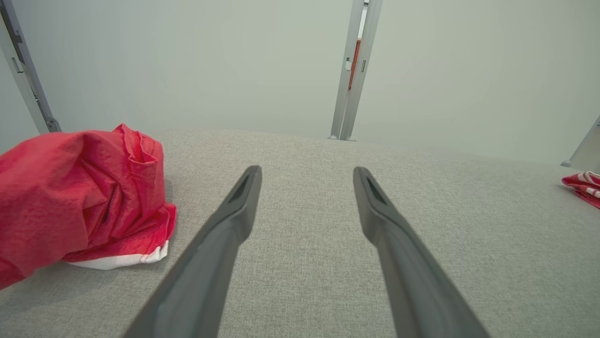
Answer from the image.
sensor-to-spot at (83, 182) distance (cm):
16.8
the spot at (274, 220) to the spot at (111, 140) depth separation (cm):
7.1
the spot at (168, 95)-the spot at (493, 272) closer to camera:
spot at (493, 272)
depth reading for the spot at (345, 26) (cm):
65.8
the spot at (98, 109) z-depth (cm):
77.1
